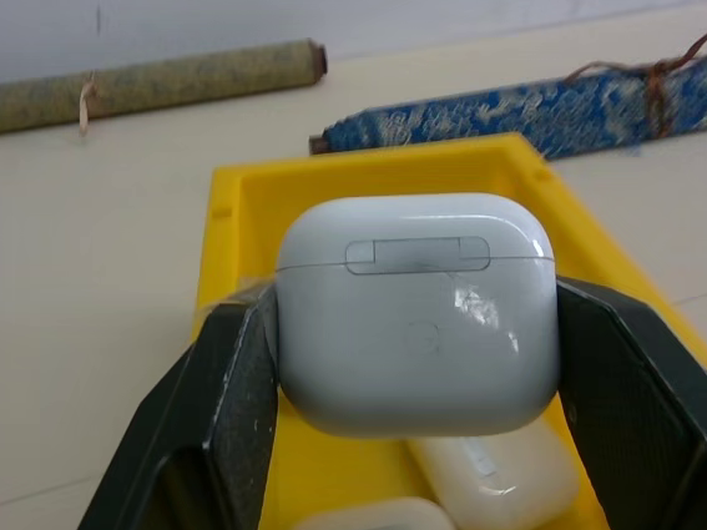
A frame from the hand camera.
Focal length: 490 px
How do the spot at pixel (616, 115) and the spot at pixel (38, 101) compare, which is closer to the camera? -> spot at pixel (616, 115)
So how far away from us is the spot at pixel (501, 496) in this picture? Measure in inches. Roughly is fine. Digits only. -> 6
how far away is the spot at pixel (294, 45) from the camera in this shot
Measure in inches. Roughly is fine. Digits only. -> 19
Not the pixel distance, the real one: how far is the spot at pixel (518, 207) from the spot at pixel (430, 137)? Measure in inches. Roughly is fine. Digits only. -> 10
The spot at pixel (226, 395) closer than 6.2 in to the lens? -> Yes
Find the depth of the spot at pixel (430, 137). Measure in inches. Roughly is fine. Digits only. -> 13
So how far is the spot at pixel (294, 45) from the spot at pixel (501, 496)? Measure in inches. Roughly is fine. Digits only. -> 18
